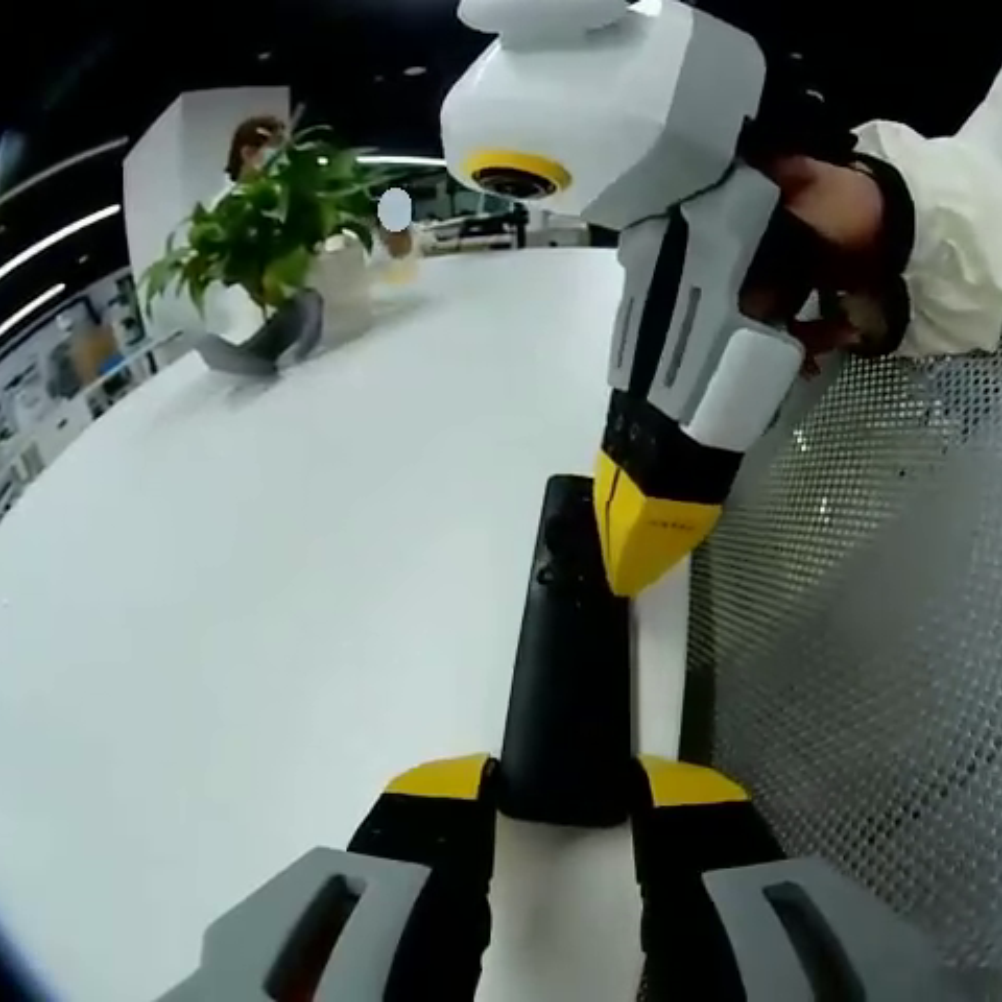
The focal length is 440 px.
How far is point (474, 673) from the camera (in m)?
0.15
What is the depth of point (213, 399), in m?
0.39
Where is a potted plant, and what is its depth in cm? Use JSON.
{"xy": [266, 220], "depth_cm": 32.9}
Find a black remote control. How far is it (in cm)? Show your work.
Location: (558, 658)
Edge pixels: (519, 647), (630, 655)
Apparent span = √((630 - 519)² + (655 - 647)²) = 111 px
True span ≈ 3.7 cm
Depth = focal length × true span / apparent span = 440 × 3.7 / 111 = 14.7 cm
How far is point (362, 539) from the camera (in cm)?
20.1
